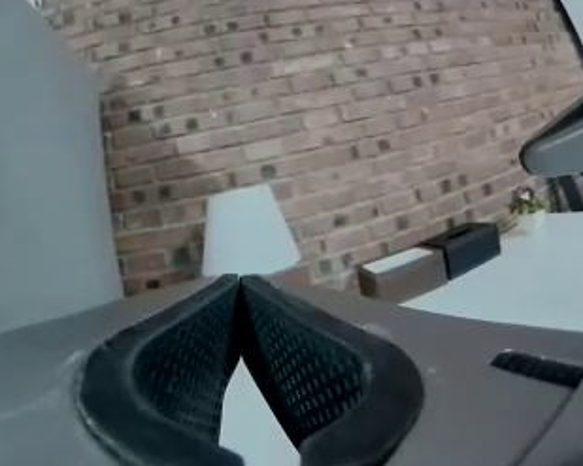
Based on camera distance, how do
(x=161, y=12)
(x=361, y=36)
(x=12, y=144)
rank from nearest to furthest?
(x=12, y=144)
(x=161, y=12)
(x=361, y=36)

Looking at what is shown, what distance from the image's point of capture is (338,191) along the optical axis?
0.815 metres

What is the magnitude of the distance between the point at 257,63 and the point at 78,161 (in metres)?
0.560

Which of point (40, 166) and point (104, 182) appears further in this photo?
point (104, 182)

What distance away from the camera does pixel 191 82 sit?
691 millimetres

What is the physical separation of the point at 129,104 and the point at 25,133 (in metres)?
0.438

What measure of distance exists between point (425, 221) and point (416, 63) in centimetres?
51.6

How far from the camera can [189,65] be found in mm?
682

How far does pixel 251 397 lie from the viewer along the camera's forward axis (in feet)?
1.664

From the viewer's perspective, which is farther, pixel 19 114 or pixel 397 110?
pixel 397 110

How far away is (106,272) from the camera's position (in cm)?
57.7

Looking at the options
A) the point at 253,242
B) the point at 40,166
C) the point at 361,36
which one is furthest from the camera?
the point at 361,36

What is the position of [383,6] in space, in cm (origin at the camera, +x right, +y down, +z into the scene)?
(36.4, -74.8, 79.0)

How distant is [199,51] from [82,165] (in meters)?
0.476

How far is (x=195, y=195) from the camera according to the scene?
0.733 metres

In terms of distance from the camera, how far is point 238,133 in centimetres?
73.8

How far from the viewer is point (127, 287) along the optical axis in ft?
2.374

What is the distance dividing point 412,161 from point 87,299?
906 millimetres

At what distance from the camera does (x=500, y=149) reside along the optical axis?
0.938 metres

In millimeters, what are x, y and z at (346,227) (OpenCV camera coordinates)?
(153, -13, 830)

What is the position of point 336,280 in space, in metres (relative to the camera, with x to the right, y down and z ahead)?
(0.125, 0.132, 0.840)

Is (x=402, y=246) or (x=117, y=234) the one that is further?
(x=402, y=246)

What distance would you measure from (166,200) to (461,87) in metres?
1.040
